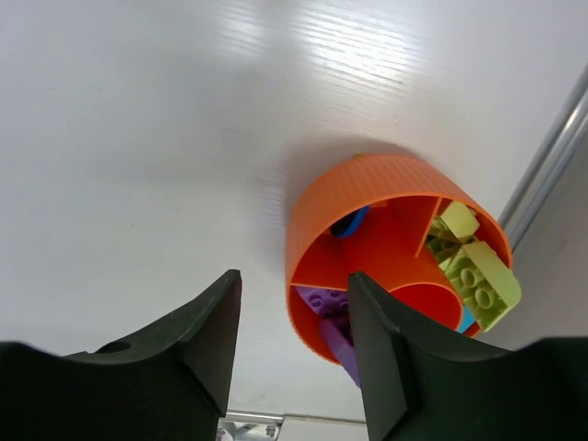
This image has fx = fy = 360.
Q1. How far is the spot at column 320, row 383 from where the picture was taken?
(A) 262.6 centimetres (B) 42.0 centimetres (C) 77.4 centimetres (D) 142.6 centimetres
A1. B

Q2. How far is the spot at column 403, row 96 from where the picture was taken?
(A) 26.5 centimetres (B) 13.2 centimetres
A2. A

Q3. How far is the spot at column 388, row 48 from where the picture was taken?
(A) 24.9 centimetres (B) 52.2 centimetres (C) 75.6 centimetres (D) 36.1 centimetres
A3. A

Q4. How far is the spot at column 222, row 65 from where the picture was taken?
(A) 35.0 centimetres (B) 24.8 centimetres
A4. B

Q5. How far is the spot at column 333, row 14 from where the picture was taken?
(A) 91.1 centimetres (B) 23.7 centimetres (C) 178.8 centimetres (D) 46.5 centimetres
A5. B

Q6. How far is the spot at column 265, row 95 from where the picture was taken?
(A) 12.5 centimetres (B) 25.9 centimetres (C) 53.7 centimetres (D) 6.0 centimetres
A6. B

